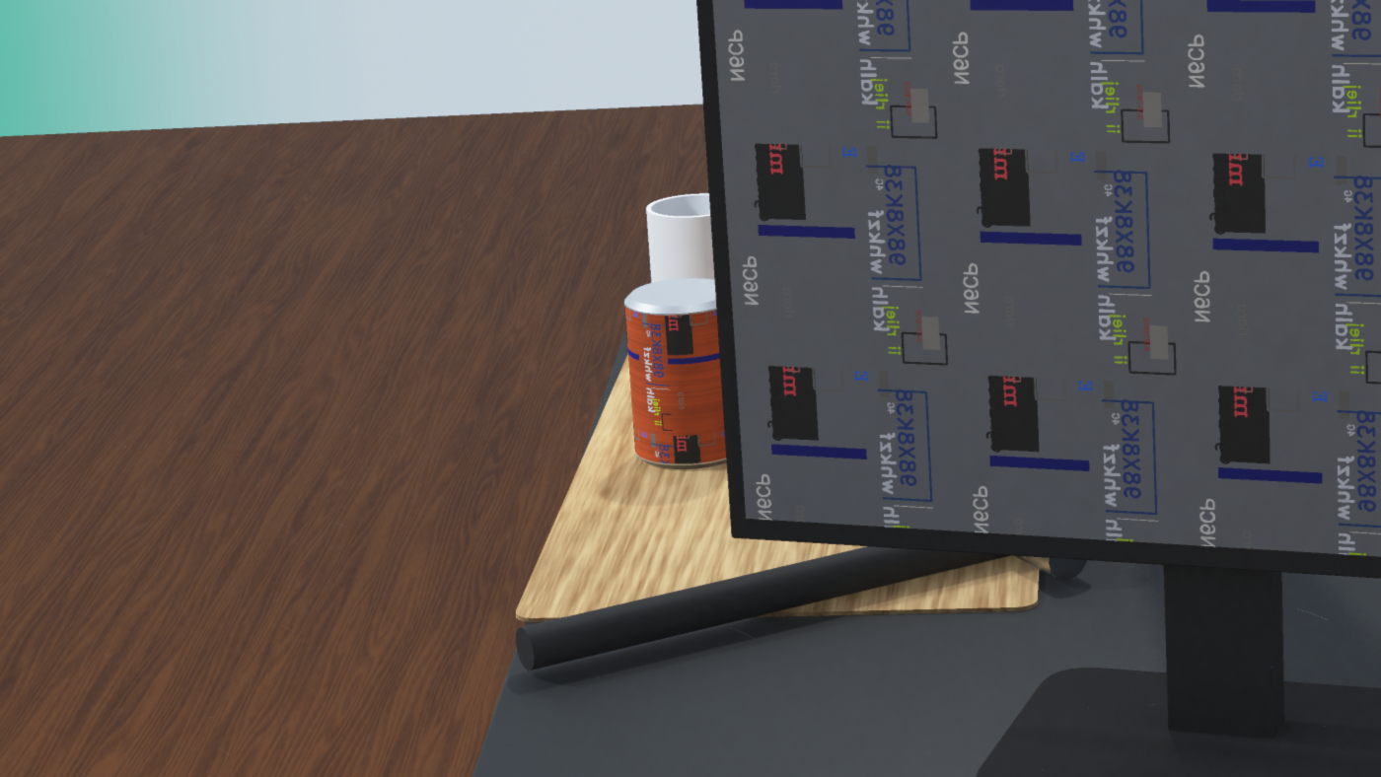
i need the depth for the surface at [1238, 233]
Reply in plain English.
Roughly 1.75 m.

Depth reading at the hammer located at [745, 600]? Reply in plain English.
The hammer located at [745, 600] sits about 2.05 m away.

What is the depth value of the surface at [23, 563]? Reply in plain English.
Close to 4.62 m.

How far is the can located at [676, 374] from me, looking through this camera? Reply in plain English.
The camera is 2.32 m from the can located at [676, 374].

Relative to the camera, is the surface at [998, 558] nearer than the surface at [759, 233]? True or false?
False.

How far off is the surface at [23, 563] from the can located at [676, 374]? Reply in plain English.
Around 2.47 m.

